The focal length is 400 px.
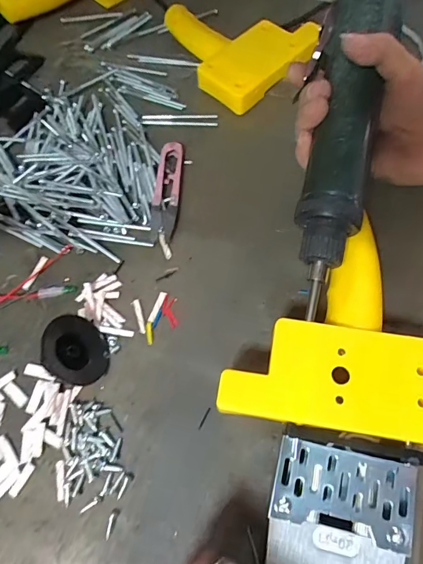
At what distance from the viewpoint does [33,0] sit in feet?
1.482

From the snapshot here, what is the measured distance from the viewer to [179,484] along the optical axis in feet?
0.823

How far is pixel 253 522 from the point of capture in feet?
0.771

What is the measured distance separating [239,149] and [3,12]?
327 millimetres

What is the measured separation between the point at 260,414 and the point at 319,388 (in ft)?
0.121

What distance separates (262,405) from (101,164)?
0.815 ft

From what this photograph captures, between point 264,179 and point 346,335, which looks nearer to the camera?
point 346,335

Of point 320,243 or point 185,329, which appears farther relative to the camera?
point 185,329

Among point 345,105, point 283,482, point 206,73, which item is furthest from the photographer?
point 206,73

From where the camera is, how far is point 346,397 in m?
0.223

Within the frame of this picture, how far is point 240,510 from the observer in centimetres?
24.0

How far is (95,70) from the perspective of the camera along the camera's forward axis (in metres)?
0.418

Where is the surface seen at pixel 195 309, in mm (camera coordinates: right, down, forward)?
(-11, 21, 298)

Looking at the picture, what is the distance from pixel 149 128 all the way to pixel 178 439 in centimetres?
27.5

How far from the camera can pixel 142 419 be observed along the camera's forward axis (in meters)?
0.270

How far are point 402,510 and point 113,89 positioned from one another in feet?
1.385

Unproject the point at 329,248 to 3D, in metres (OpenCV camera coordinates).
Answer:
(0.073, -0.020, 0.240)

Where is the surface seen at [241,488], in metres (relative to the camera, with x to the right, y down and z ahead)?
(0.019, 0.128, 0.246)

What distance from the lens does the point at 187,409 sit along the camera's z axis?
0.885ft

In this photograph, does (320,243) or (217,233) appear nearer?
(320,243)

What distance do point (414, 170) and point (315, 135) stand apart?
0.242 feet

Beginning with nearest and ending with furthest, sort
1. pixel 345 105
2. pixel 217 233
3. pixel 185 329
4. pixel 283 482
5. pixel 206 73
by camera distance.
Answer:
1. pixel 283 482
2. pixel 345 105
3. pixel 185 329
4. pixel 217 233
5. pixel 206 73

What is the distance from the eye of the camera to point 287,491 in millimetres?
221
